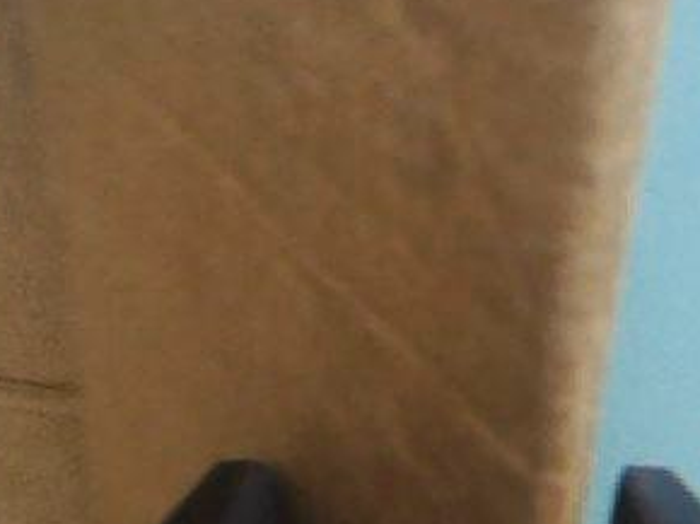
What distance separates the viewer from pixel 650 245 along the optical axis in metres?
0.226

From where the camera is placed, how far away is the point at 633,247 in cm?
22.2

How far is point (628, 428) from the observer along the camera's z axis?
21.4 cm

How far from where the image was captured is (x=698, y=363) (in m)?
0.217

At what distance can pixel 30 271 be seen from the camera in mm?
217

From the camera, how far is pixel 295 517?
125mm

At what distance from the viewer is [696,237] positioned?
0.225 meters

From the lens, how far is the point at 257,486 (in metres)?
0.113
